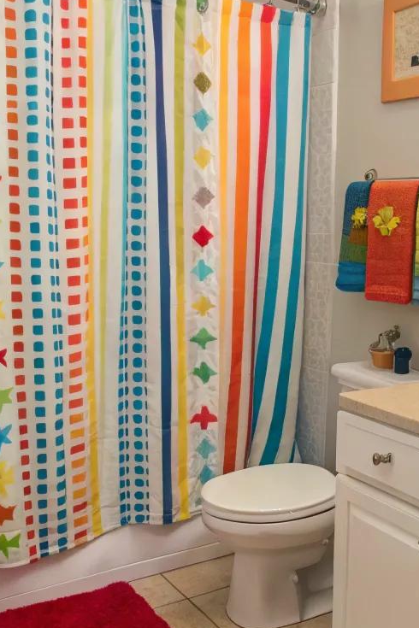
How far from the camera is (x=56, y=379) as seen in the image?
2.24 meters

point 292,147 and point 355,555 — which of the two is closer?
point 355,555

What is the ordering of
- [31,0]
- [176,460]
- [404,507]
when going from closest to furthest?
[404,507] → [31,0] → [176,460]

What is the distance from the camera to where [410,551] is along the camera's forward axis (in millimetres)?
1496

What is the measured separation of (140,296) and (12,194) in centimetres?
49

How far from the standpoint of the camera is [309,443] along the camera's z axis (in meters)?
2.71

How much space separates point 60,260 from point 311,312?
91 cm

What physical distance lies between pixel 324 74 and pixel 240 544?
1.52 metres

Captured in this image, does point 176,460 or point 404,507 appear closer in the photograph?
point 404,507

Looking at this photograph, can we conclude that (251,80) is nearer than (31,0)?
No

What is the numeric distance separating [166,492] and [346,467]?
0.95m

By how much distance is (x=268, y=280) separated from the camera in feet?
8.56

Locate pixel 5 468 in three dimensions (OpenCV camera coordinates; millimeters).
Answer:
(-559, 431, 2151)

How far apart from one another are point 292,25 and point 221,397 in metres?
1.23

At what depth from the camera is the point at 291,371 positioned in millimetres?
2676

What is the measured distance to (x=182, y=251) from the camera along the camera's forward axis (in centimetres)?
243

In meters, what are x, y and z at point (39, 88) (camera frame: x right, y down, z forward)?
(-0.44, -0.59, 2.11)

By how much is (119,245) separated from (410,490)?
1222 millimetres

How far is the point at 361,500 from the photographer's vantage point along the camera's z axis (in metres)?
1.64

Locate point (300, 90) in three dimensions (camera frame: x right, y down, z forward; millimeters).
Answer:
(304, -733, 2562)

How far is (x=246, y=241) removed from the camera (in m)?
2.54

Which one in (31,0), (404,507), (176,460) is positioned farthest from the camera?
(176,460)

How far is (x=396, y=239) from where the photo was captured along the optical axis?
6.93ft
